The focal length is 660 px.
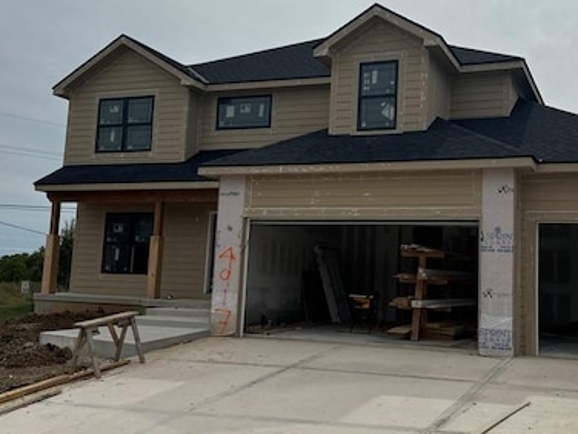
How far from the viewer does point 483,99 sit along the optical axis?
15.0 meters

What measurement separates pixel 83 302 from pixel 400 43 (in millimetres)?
10166

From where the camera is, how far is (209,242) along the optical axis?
16820 mm

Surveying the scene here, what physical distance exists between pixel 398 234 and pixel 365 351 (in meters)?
6.08

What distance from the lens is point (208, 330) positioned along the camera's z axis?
14.1 metres

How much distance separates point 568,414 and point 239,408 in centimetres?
396

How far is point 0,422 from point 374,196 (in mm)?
7152

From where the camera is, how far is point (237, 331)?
545 inches

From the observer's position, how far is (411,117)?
13834 mm

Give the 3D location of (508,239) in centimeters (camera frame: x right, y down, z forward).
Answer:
(388, 40, 1138)

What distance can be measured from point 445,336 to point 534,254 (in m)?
2.68

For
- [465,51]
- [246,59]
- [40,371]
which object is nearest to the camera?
[40,371]

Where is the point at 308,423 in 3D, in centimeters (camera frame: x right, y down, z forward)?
(23, 234, 760)

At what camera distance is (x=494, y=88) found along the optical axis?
1493cm

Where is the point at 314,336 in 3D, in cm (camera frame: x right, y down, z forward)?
(55, 248, 1392)

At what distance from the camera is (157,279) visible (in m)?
16.7

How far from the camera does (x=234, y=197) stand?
14.1m

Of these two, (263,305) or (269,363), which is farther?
(263,305)

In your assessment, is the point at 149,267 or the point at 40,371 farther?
the point at 149,267

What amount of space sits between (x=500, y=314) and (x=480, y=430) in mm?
4787

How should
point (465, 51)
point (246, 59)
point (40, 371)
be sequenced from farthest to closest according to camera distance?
point (246, 59)
point (465, 51)
point (40, 371)

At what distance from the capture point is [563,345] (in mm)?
12918
